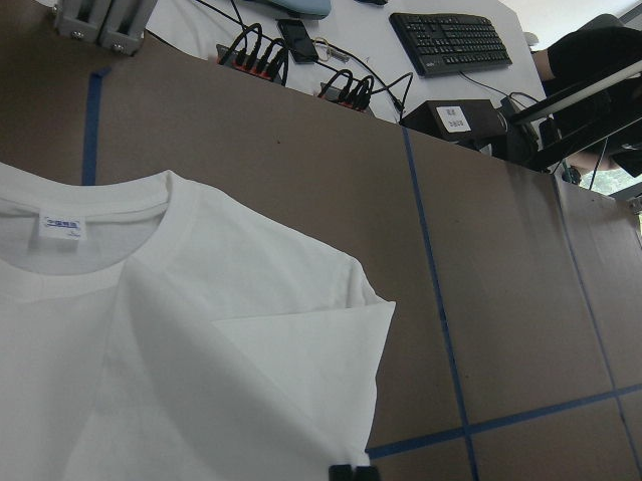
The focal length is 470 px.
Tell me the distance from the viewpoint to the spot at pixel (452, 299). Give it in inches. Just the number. 23.3
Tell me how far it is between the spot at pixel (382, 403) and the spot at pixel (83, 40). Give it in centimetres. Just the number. 43.2
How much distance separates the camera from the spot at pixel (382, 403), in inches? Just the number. 18.4
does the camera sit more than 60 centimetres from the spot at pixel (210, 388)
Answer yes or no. No.
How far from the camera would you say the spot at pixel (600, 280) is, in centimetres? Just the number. 87.3
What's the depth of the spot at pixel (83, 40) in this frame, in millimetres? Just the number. 401
